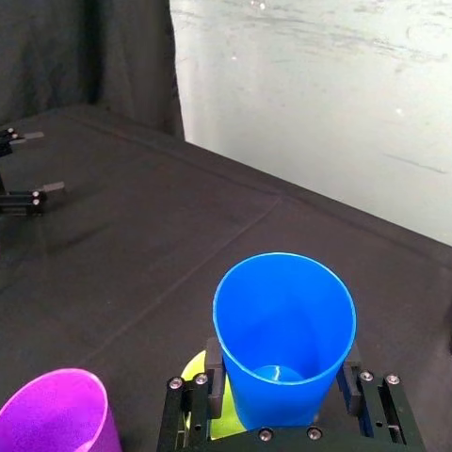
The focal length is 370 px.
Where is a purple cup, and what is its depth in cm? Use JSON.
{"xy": [59, 413], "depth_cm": 24.9}
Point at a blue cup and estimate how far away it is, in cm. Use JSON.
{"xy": [283, 310], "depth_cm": 18.3}
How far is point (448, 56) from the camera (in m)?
0.574
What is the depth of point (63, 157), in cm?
63.0
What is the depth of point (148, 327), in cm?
35.9
